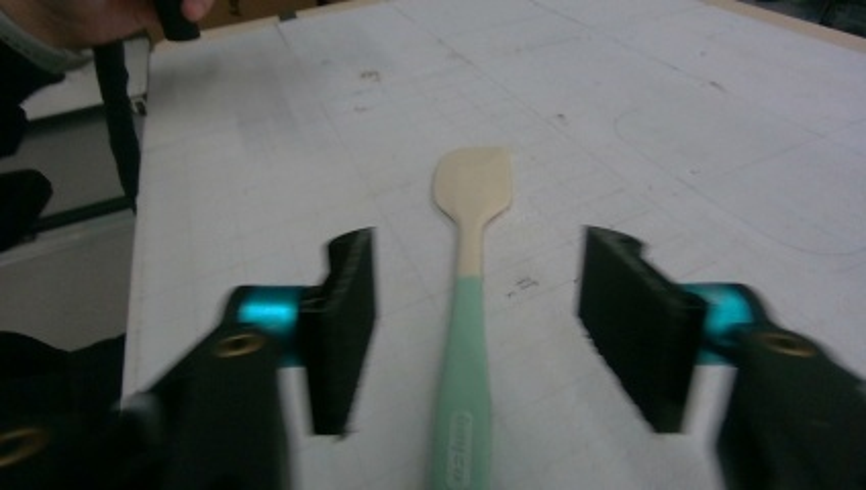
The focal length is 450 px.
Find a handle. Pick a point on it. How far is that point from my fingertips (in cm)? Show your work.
Where the fingertips would meet: at (467, 270), depth ≈ 11.2 cm
Handle: at (460, 429), depth ≈ 14.8 cm
Forward = object depth − fingertip depth = 14.8 − 11.2 = 3.6 cm
Right of the fingertips ≈ 0.1 cm
Down from the fingertips ≈ 5.5 cm
Distance = √(forward² + right² + down²) = √(3.6² + 0.1² + 5.5²) = 6.6 cm
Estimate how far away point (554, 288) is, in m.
0.19
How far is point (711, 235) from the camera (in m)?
0.21
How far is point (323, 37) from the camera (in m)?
0.42
